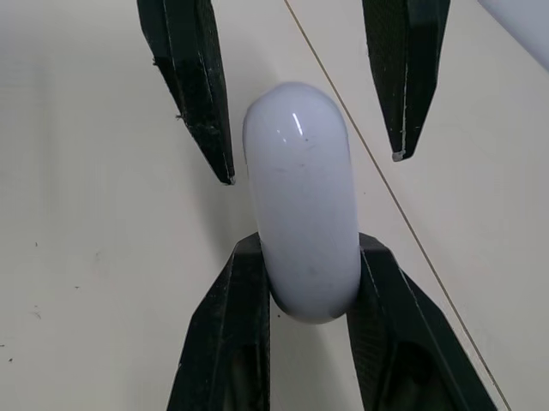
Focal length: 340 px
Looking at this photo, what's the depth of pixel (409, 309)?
I'd estimate 0.062 metres.

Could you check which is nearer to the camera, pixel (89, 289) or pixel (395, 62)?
It looks like pixel (395, 62) is nearer.

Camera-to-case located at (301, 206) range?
0.065 metres.

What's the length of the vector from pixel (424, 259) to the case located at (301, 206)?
0.169 metres

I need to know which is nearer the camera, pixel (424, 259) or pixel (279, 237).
Pixel (279, 237) is closest.

